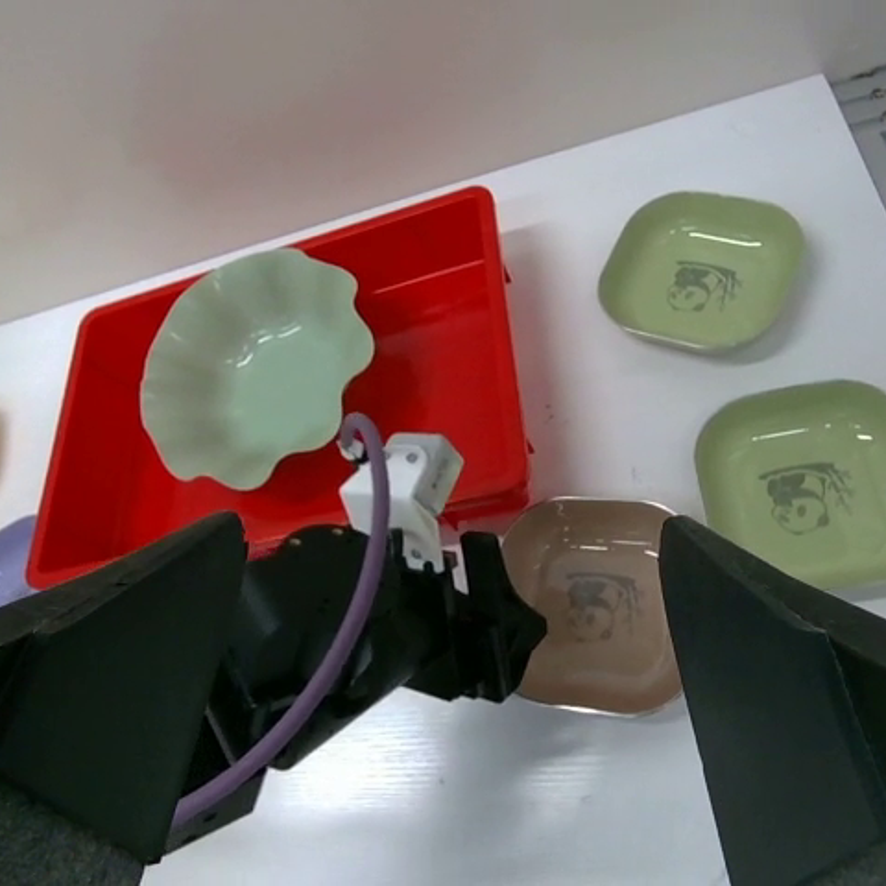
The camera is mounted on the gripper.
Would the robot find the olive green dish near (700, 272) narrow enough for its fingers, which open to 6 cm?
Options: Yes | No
No
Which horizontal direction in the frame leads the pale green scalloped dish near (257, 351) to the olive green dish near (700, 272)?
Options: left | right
right
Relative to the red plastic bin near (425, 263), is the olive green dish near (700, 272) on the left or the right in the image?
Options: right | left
right
